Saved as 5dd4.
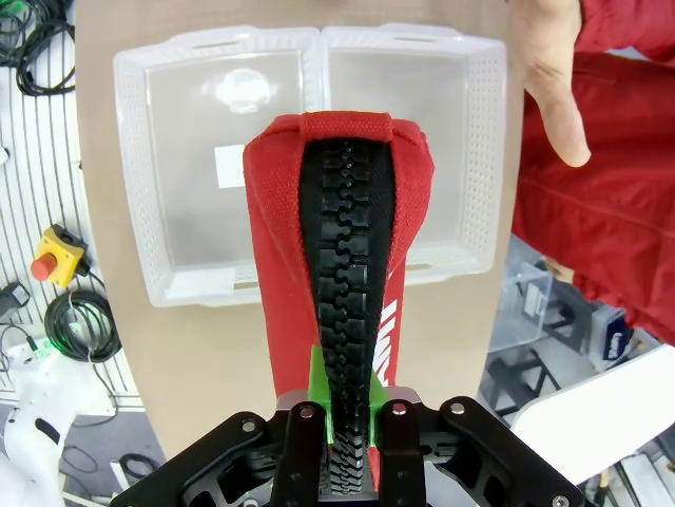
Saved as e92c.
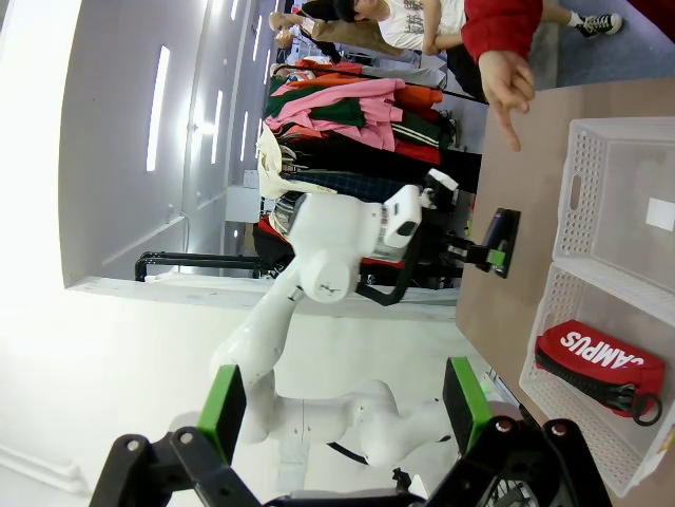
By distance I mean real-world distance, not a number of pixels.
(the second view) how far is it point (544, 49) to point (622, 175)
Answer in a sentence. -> I'd say 176.6 cm.
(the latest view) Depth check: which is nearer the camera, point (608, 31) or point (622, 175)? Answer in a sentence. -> Point (622, 175) is closer.
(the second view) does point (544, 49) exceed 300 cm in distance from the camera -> no
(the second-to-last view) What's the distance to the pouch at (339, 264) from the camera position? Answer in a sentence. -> It's about 10.0 cm away.
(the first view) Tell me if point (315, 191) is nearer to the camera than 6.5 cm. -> no
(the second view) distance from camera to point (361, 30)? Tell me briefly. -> 224.5 cm, roughly.
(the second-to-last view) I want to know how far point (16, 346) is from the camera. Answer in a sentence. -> Point (16, 346) sits about 56.9 cm away.
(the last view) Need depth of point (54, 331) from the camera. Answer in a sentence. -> It's 161.0 cm away.
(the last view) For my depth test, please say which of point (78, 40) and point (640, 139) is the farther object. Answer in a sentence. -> Point (78, 40) is farther.
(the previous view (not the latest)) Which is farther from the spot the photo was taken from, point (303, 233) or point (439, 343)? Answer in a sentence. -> That's point (439, 343).
